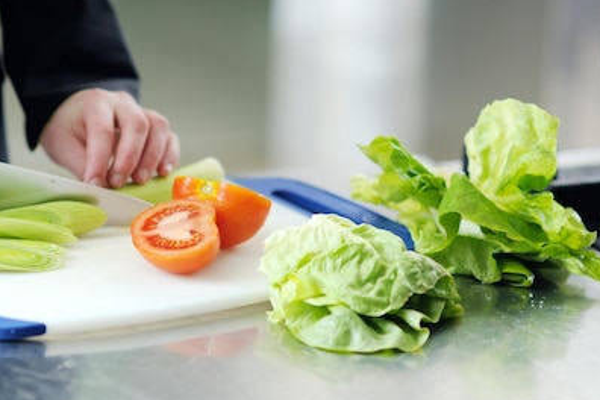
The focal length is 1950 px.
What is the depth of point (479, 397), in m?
1.166
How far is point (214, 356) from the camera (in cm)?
121.5
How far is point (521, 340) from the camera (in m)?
1.253
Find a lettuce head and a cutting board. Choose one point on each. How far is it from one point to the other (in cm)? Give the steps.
Lettuce head: at (353, 287), depth ≈ 122.7 cm
Cutting board: at (99, 279), depth ≈ 130.8 cm
Offset in the image plane ≈ 16.5 cm
Depth offset = 130.8 - 122.7 = 8.1 cm
Distance = √(offset in the image plane² + depth offset²) = √(16.5² + 8.1²) = 18.4 cm
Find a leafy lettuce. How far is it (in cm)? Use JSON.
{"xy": [487, 202], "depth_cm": 131.8}
